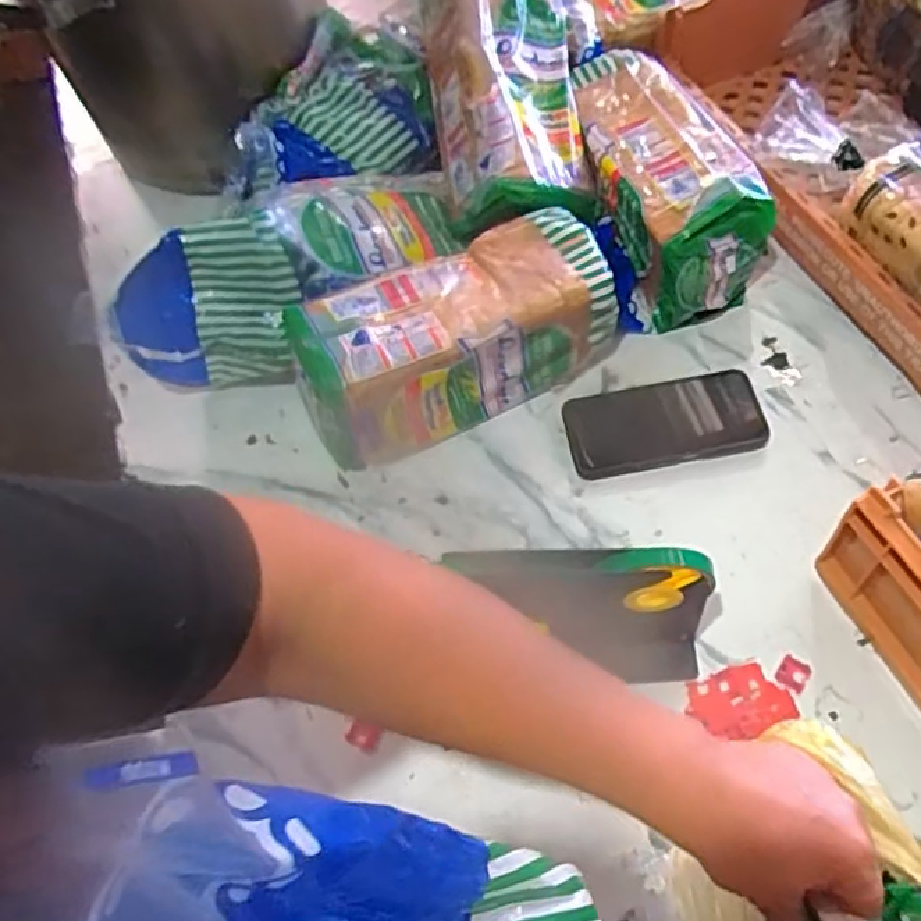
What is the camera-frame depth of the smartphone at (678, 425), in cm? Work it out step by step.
Edge pixels: (567, 442), (760, 406)
Actual span across the view ≈ 16.9 cm
Span in the image = sqrt((760 - 567)^2 + (442 - 406)^2) = 196 px
Focal length ≈ 810 px
Depth = focal length * actual span / span in the image = 810 * 16.9 / 196 = 69.8 cm
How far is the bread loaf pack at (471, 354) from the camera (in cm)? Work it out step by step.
Edge pixels: (303, 401), (613, 277)
Actual span across the view ≈ 28.3 cm
Span in the image = sqrt((613 - 303)^2 + (401 - 277)^2) = 334 px
Depth = focal length * actual span / span in the image = 810 * 28.3 / 334 = 68.6 cm
